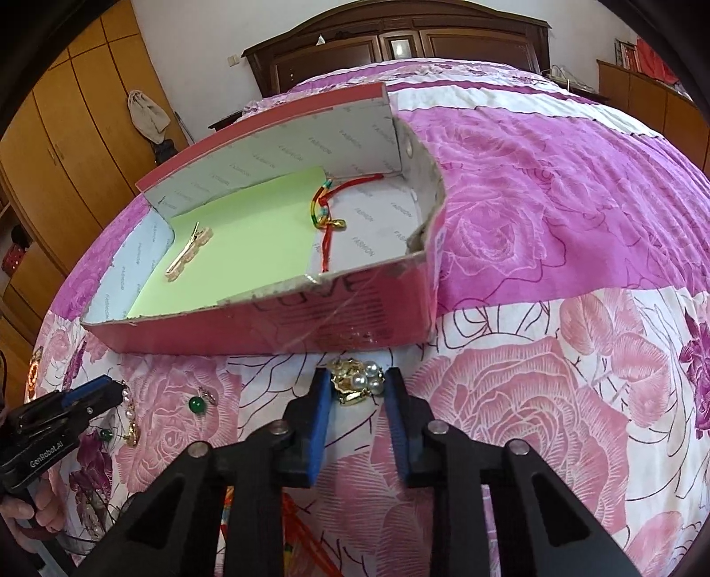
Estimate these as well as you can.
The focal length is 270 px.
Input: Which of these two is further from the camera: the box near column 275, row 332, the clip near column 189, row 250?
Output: The clip.
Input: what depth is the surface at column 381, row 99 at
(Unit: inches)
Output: 5.9 in.
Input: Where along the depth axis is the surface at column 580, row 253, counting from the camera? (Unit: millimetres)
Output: 115 mm.
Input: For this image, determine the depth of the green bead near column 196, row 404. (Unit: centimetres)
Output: 12.4 cm.
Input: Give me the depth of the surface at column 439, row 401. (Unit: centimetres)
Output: 9.9 cm.
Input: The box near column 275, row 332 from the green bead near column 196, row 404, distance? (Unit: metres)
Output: 0.069 m.
